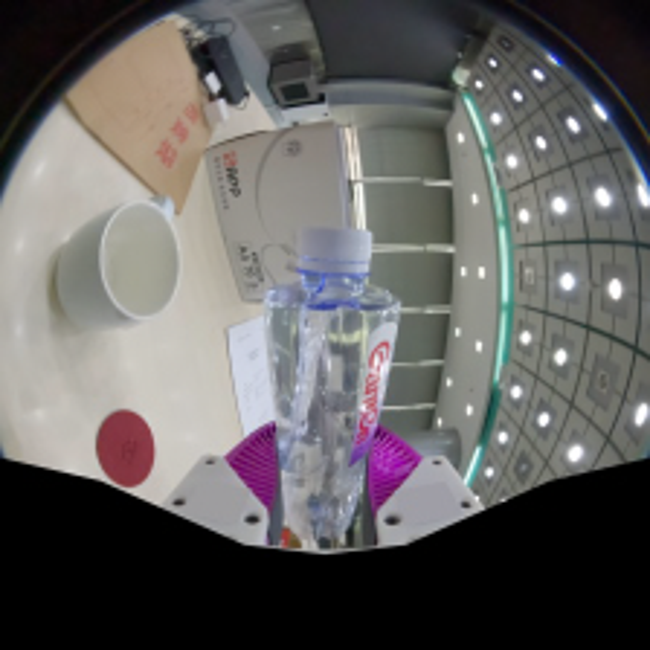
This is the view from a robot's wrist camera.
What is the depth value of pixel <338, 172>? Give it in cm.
32.6 cm.

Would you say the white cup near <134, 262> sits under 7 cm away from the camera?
No.

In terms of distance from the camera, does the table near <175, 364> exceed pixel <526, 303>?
No.

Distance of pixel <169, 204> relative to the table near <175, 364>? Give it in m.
0.206 m.

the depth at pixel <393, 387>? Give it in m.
6.042 m.

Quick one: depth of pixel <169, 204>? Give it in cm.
16.3 cm.

